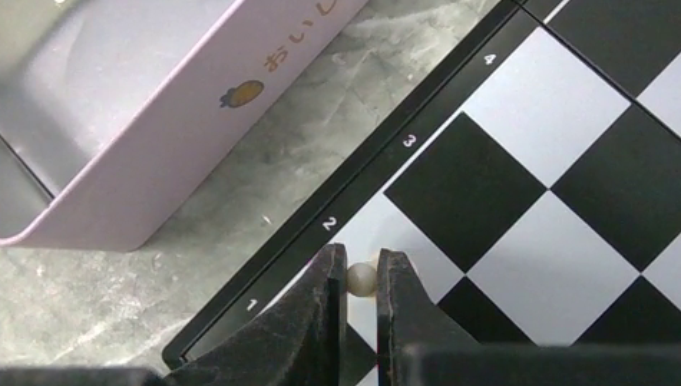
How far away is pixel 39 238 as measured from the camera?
162 mm

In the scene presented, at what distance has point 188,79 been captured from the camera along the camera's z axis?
158mm

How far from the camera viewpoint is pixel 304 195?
19.4cm

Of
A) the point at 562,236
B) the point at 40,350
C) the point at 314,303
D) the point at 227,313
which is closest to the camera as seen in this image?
the point at 314,303

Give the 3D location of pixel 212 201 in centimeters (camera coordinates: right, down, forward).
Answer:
(-4.0, 0.3, 20.2)

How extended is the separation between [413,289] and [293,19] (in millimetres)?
89

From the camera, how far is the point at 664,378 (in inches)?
1.29

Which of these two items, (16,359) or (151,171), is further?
(16,359)

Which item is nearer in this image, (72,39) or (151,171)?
(151,171)

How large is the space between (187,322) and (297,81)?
0.083 m

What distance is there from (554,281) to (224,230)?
101 mm

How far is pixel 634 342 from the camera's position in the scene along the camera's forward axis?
5.97 inches

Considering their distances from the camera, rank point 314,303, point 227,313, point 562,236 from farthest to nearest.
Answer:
point 227,313 → point 562,236 → point 314,303

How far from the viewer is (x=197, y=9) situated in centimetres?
21.0

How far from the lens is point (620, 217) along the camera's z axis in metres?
0.156

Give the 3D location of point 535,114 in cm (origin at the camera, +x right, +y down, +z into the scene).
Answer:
(5.3, -2.1, 16.5)

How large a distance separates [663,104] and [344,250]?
0.092 meters

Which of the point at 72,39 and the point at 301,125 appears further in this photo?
the point at 72,39

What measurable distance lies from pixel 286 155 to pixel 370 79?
0.036 metres

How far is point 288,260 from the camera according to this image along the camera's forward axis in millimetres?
176

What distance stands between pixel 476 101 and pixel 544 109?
0.018 metres

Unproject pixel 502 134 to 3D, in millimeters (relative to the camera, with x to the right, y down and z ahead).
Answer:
(44, -16, 166)

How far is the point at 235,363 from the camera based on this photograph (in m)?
0.086
